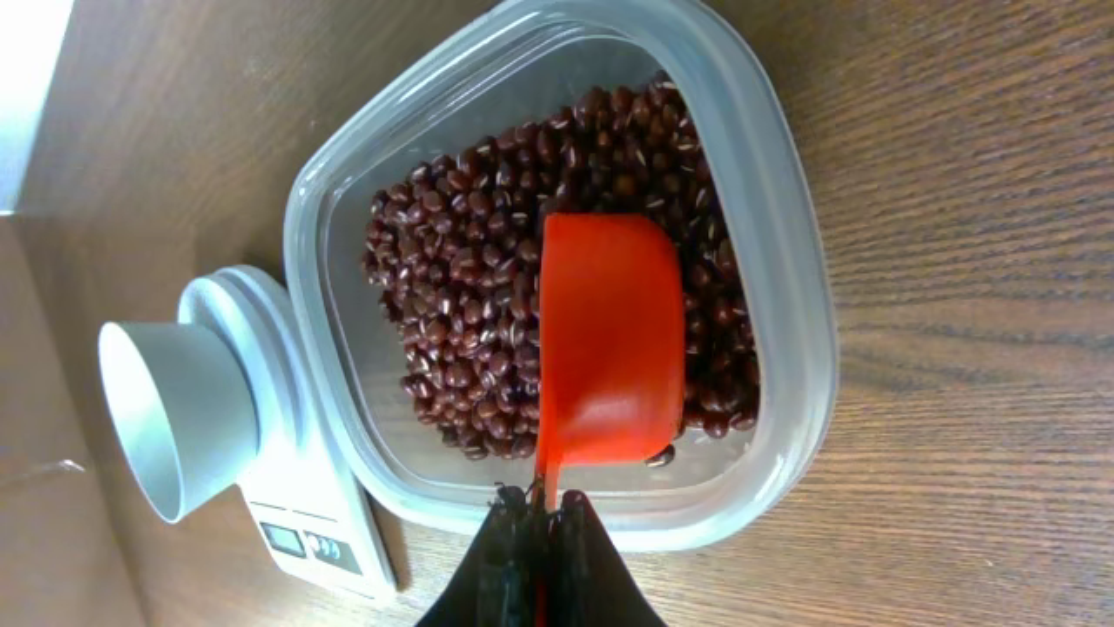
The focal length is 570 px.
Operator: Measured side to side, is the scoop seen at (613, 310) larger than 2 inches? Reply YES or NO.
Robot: NO
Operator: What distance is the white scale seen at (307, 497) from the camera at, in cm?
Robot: 34.4 centimetres
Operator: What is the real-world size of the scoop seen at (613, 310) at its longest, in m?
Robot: 0.052 metres
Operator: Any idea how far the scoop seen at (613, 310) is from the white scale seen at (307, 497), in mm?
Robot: 307 millimetres
